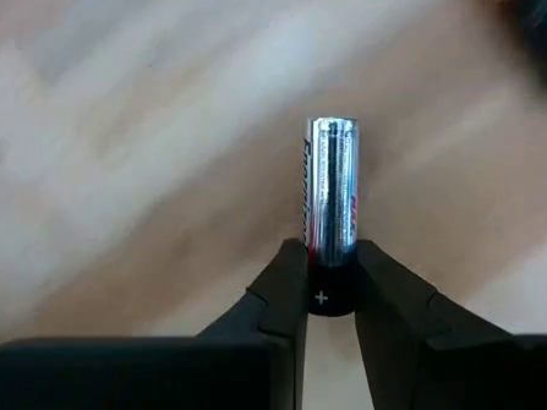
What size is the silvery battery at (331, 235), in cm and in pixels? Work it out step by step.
Physical span ≈ 4.6 cm
Opposite edges: (331, 116), (331, 316)
Span in pixels = 316 − 116 = 200 px
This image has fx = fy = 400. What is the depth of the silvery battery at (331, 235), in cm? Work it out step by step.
Depth = focal length × physical span ÷ span in pixels = 400 × 4.6 ÷ 200 = 9.2 cm
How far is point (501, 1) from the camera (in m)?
0.090
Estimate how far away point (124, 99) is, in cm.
9.8
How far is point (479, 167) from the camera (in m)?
0.096
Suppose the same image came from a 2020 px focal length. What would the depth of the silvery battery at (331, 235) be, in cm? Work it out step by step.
Depth = focal length × physical span ÷ span in pixels = 2020 × 4.6 ÷ 200 = 46.5 cm
